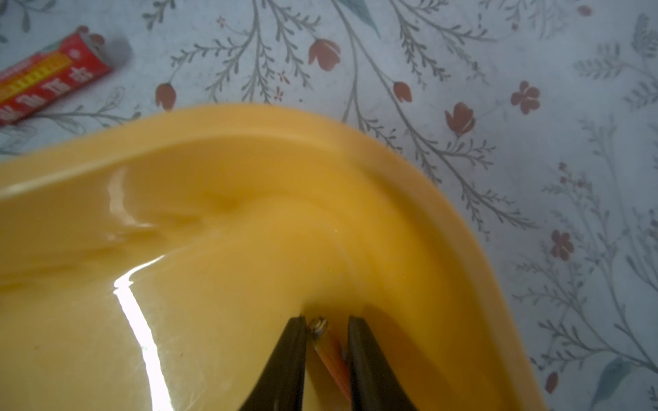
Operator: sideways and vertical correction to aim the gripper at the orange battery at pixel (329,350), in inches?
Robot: 0.0 inches right, 0.4 inches down
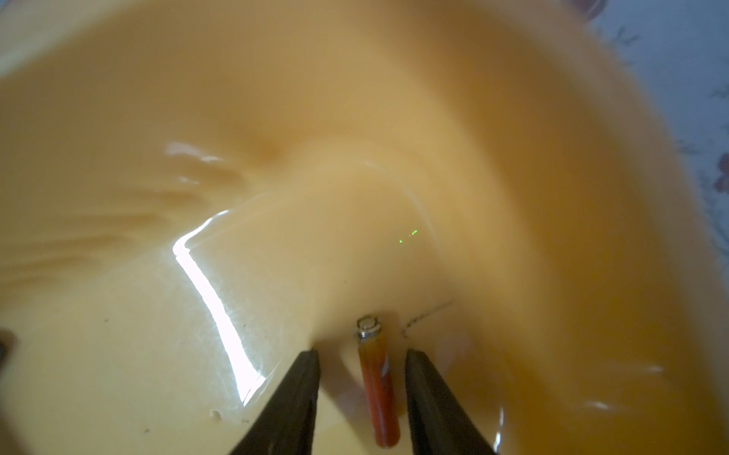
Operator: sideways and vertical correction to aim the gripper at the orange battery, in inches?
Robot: 0.2 inches right, 0.1 inches down
